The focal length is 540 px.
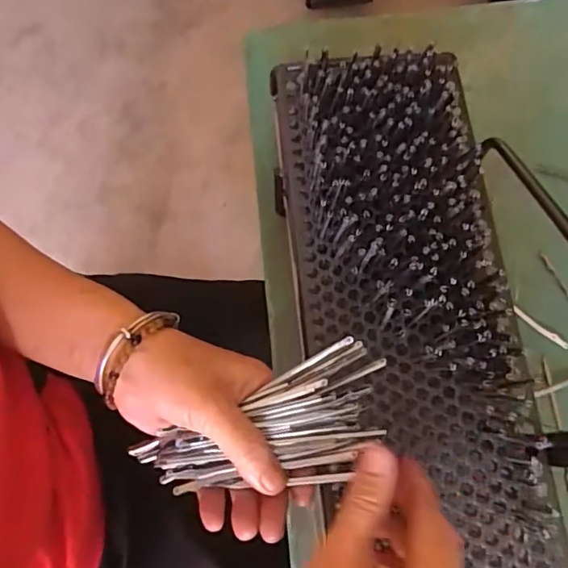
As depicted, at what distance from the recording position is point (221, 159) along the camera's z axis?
117.7 centimetres

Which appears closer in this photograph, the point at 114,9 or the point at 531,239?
the point at 531,239

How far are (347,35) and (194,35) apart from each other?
0.788 meters

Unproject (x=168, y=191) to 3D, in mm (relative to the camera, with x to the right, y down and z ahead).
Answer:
(-259, -206, 1195)

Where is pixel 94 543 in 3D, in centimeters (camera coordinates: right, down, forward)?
(-14.6, 20.0, 41.3)

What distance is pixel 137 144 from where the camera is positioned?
1.220 meters

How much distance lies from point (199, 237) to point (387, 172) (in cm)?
88.0

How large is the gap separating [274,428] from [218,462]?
37mm

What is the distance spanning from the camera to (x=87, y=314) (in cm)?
31.0

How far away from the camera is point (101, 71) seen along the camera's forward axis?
4.212 feet

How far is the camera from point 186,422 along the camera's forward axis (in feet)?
0.960

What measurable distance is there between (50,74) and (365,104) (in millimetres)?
1285

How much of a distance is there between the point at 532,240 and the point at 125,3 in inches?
46.18

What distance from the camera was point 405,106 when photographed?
369 mm

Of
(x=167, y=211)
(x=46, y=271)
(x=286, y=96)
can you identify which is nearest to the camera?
(x=46, y=271)

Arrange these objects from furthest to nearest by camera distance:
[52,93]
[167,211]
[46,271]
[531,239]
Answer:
[52,93] > [167,211] > [531,239] > [46,271]

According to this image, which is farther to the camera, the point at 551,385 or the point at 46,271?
the point at 551,385

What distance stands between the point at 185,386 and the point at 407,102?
0.242 metres

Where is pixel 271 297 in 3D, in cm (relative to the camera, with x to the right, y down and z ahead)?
(-1.1, 1.1, 45.1)

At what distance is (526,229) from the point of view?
0.480 m

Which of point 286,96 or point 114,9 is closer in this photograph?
point 286,96

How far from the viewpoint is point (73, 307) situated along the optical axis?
0.311 metres

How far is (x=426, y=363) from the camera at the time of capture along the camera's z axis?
347 mm
